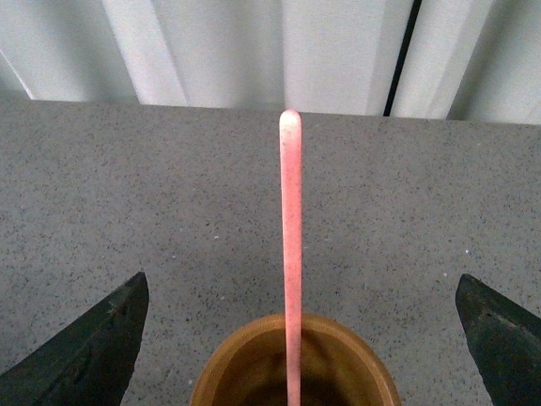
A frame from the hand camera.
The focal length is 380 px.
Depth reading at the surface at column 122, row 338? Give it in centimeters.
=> 8.4cm
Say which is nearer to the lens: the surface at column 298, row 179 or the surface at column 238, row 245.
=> the surface at column 298, row 179
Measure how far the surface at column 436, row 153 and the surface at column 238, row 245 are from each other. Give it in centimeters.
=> 23.1cm
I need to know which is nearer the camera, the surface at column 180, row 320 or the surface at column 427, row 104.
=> the surface at column 180, row 320
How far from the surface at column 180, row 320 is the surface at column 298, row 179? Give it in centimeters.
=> 21.2cm
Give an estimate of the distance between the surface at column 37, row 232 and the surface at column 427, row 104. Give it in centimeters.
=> 42.5cm
